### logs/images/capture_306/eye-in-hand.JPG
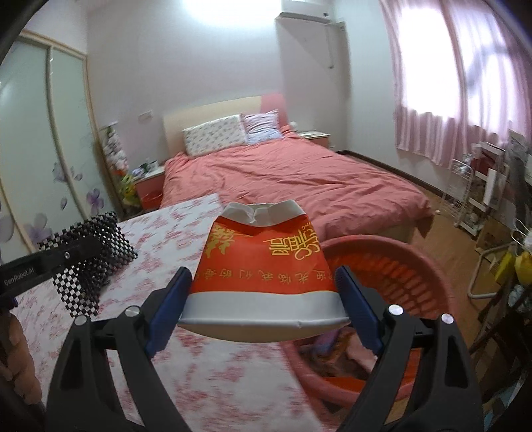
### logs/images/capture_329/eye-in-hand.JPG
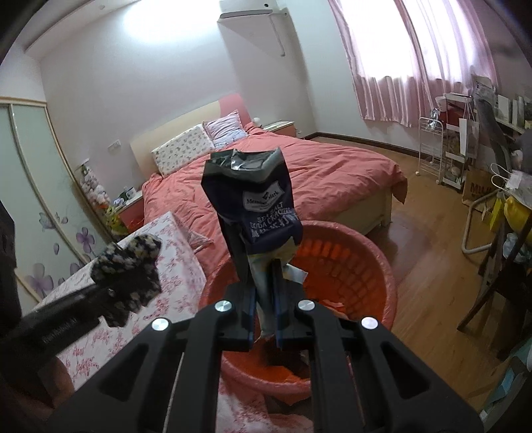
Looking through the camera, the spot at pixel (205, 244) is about 75.8 cm away.
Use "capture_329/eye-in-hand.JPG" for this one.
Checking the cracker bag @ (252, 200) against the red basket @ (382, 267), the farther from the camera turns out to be the red basket.
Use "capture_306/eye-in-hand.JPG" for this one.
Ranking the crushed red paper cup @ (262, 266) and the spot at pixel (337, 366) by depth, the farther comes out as the spot at pixel (337, 366).
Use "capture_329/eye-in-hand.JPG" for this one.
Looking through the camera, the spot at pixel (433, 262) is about 85.2 cm away.
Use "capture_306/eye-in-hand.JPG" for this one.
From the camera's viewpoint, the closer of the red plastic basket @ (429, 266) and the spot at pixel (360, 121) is the red plastic basket @ (429, 266).
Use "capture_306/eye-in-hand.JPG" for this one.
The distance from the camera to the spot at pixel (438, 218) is 137.6 cm.
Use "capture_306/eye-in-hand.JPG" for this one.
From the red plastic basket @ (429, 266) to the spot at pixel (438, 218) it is 174.2 cm.
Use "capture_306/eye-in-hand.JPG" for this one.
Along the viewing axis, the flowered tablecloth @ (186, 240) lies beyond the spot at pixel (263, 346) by 18.7 cm.
